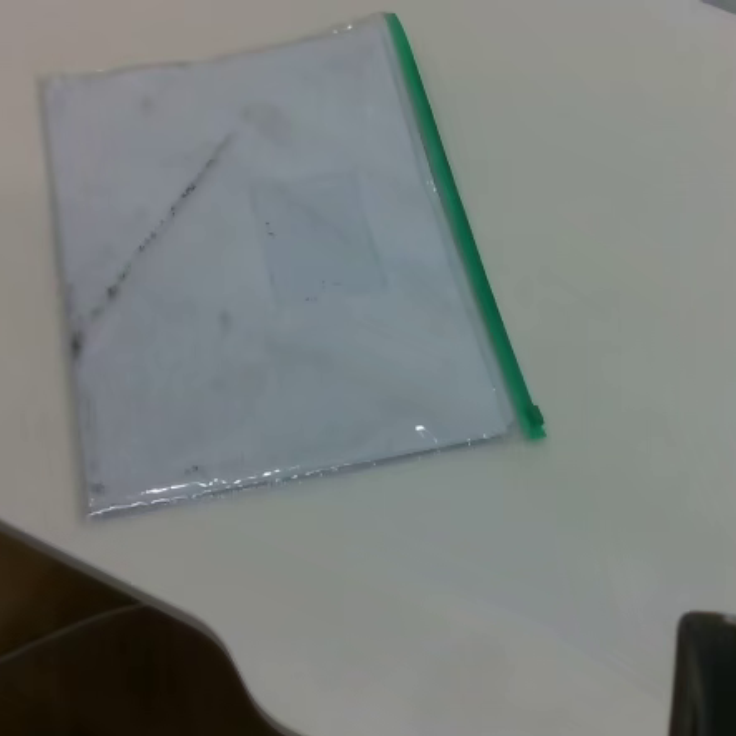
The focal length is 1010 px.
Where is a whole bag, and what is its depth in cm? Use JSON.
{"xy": [268, 268], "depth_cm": 56.3}
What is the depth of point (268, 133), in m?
0.61
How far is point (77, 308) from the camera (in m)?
0.54
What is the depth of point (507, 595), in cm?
48.0
